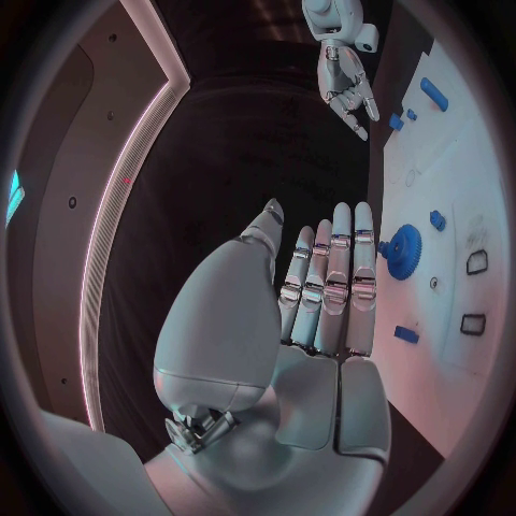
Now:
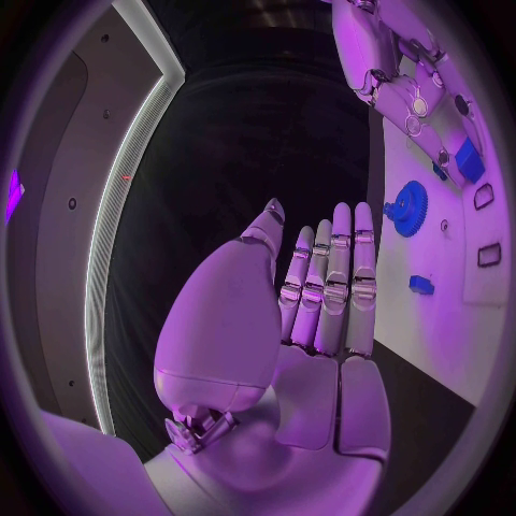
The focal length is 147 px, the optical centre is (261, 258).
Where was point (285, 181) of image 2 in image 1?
[284, 199]
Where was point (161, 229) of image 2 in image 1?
[160, 236]
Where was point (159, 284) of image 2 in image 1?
[155, 290]
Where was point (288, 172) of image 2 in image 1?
[288, 190]
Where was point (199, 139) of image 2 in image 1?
[201, 148]
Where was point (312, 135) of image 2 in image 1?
[313, 154]
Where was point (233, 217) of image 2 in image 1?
[231, 232]
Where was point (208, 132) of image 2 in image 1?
[210, 142]
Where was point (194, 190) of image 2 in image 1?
[193, 200]
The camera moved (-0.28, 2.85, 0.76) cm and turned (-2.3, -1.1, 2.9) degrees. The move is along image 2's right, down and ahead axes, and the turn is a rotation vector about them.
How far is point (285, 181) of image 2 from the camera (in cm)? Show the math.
In image 1: (284, 199)
Lens distortion: too large to triangulate
Depth by eye ≈ 55.9 cm
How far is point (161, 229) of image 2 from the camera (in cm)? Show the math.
In image 1: (160, 236)
Lens distortion: too large to triangulate
Depth by eye ≈ 68.0 cm
